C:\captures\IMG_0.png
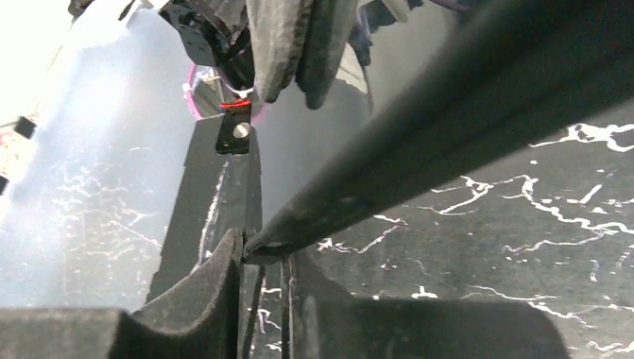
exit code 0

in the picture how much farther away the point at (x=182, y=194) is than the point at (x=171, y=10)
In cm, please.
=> 7.4 cm
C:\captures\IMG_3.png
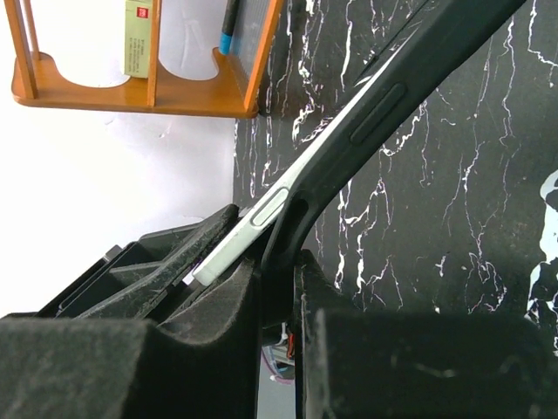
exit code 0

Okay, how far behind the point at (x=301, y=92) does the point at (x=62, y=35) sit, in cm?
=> 13.3 cm
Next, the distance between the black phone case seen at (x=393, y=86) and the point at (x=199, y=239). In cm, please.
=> 9.1 cm
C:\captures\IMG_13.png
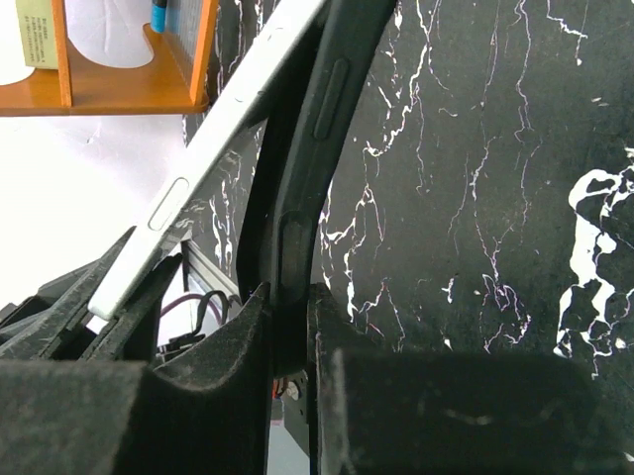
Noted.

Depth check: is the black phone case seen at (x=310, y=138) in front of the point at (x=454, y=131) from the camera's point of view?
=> Yes
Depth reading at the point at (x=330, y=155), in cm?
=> 10.3 cm
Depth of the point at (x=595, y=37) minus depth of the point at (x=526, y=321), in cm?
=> -4.5 cm
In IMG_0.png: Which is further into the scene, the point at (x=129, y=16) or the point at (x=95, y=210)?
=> The point at (x=129, y=16)
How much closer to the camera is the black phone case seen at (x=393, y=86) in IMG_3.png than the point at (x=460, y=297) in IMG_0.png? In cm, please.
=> 17.8 cm
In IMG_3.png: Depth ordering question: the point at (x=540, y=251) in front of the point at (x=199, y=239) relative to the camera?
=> No
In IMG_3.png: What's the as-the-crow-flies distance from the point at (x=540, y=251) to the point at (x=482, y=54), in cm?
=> 12.5 cm
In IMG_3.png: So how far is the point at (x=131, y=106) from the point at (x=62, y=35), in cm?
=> 20.8 cm
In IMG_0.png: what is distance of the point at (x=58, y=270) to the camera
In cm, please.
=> 45.7 cm
